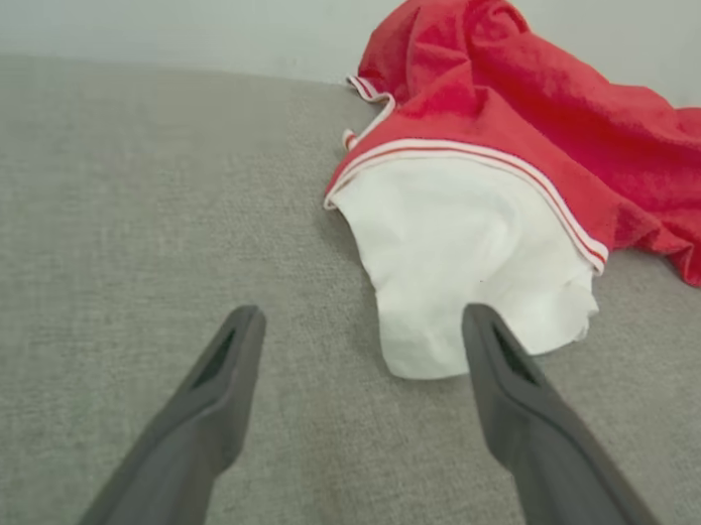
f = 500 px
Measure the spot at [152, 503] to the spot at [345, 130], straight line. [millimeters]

254 mm

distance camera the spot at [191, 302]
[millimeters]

173 mm

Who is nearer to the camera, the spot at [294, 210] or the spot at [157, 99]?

The spot at [294, 210]

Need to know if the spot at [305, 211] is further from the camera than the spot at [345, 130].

No

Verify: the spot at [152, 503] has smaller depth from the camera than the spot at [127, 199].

Yes

